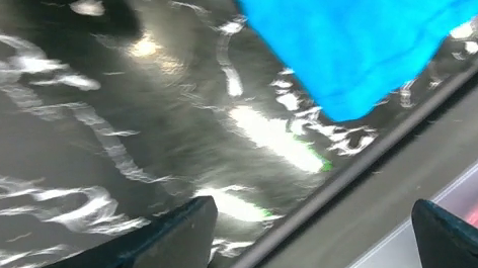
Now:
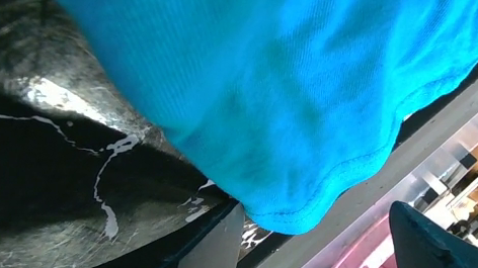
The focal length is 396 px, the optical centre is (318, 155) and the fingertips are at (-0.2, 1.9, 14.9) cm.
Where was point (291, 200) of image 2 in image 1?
[339, 81]
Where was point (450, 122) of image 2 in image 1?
out of view
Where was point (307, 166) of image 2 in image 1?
[346, 56]
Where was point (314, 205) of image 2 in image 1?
[361, 91]
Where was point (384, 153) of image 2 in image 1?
[413, 55]
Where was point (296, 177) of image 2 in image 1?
[340, 64]
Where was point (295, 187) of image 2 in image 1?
[339, 70]
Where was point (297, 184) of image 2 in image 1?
[342, 70]
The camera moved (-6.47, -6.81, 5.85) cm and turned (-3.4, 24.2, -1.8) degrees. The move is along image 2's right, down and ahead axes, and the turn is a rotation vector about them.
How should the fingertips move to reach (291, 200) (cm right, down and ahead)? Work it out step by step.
Match in image 1: (339, 81)
Lens distortion: small
Corrected for the turn = (339, 81) rotated by (3.4, -24.2, 1.8) degrees = (167, 48)
Shift in y = 48 − 200 = -152 px
Pixels from centre = 48 − 155 = -107 px
Depth = (focal length × move down − pixels from centre × move ahead) ÷ shift = (396 × (-6.81) − (-107) × 5.85) ÷ (-152) = (-2696.76 − (-625.95)) ÷ (-152) = -2070.81 ÷ (-152) = 13.6 cm
Right of the camera = (x − centre x) × depth ÷ focal length = (291 − 318) × 13.6 ÷ 396 = -0.9 cm
Down from the camera = (y − centre y) × depth ÷ focal length = (200 − 155) × 13.6 ÷ 396 = 1.5 cm
Offset = (right, down, depth) − fingertips = (-0.9, 1.5, 13.6) − (-0.2, 1.9, 14.9) = (-0.7, -0.4, -1.3) cm
Between the fingers? maybe
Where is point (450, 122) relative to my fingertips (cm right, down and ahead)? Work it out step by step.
Match in image 1: out of view, so can't triangulate
Depth ≈ 34.2 cm
Right of the camera = (x − centre x) × depth ÷ focal length = (450 − 318) × 34.2 ÷ 396 = 11.4 cm
Down from the camera = (y − centre y) × depth ÷ focal length = (122 − 155) × 34.2 ÷ 396 = -2.9 cm
Offset = (right, down, depth) − fingertips = (11.4, -2.9, 34.2) − (-0.2, 1.9, 14.9) = (11.6, -4.8, 19.3) cm
Between the fingers? no
